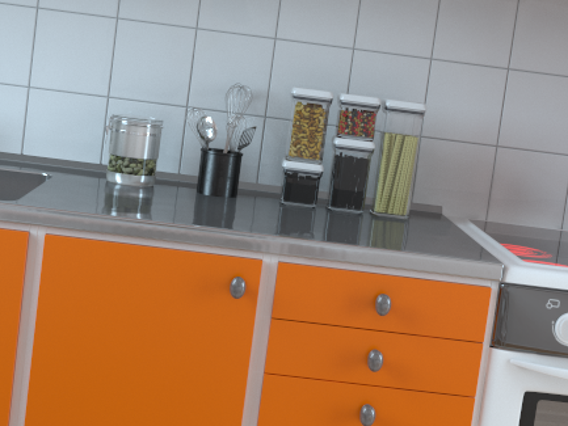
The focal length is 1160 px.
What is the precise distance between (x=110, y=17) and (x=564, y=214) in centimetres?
119

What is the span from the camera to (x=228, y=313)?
2136 mm

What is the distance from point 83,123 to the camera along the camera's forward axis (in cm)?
274

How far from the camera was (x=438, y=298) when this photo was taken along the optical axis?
215cm

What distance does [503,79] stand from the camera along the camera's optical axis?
2.77 meters

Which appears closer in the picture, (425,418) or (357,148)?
(425,418)

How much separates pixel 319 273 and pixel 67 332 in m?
0.47

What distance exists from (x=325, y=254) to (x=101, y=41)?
0.91 metres

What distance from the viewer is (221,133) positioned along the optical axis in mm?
2759

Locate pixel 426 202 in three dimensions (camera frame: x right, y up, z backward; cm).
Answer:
(34, 3, -280)

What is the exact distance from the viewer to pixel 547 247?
2.45m

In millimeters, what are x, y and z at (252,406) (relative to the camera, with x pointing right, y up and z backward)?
(-58, -361, -2175)

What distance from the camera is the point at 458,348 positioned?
2161 millimetres

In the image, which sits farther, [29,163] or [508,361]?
[29,163]

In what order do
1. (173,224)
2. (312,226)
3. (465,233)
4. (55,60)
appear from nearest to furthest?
(173,224)
(312,226)
(465,233)
(55,60)

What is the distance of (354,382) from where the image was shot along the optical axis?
85.1 inches

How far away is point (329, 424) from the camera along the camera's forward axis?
7.13ft

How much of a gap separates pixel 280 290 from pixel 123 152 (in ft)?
1.98

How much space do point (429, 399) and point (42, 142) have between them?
1.14 meters

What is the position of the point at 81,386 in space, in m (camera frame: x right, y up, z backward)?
(-0.37, -0.32, -2.14)

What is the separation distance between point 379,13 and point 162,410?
1111mm

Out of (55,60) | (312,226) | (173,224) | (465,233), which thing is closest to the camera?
(173,224)

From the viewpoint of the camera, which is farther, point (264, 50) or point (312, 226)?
point (264, 50)
